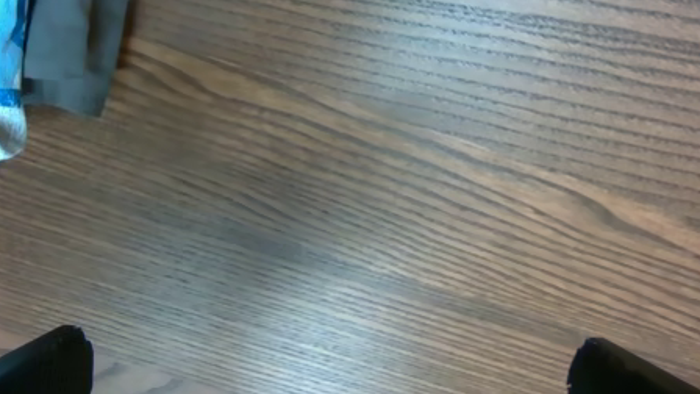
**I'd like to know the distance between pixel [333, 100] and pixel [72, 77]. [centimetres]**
10.4 cm

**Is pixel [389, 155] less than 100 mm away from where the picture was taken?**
no

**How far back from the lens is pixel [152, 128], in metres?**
0.225 m

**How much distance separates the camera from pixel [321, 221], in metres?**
0.241 m

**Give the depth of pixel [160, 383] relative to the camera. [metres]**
0.267 m

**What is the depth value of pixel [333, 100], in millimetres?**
224 mm

